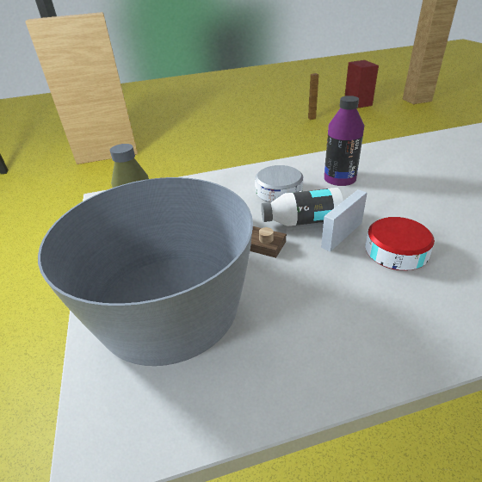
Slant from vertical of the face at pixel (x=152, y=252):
13°
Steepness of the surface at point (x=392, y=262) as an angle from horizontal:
90°
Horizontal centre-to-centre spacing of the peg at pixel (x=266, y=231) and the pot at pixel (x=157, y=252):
16.9 cm
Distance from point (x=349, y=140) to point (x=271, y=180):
14.7 cm
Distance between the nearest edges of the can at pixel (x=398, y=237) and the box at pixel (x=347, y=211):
2.9 cm
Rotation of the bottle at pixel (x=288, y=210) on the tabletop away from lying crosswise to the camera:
7°
